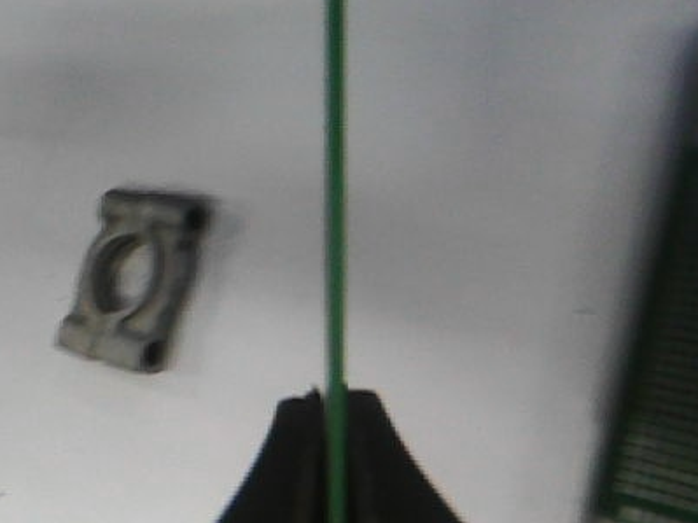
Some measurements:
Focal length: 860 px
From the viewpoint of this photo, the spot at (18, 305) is 30.2 centimetres away.
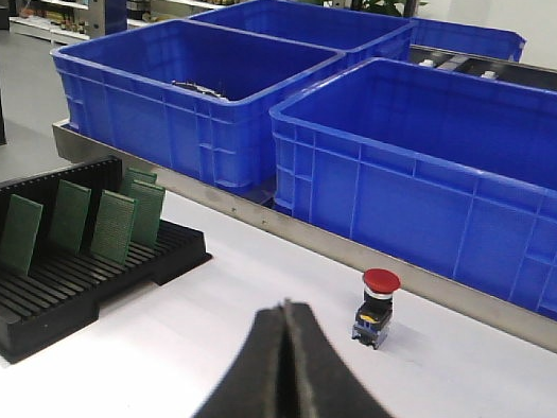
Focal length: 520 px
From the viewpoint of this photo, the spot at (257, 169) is 80.8 centimetres away.
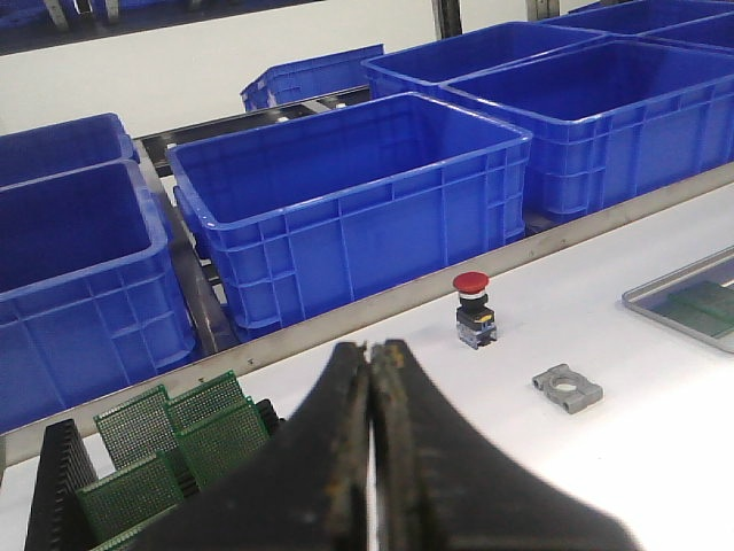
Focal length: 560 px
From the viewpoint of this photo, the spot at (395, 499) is 8.5 centimetres away.
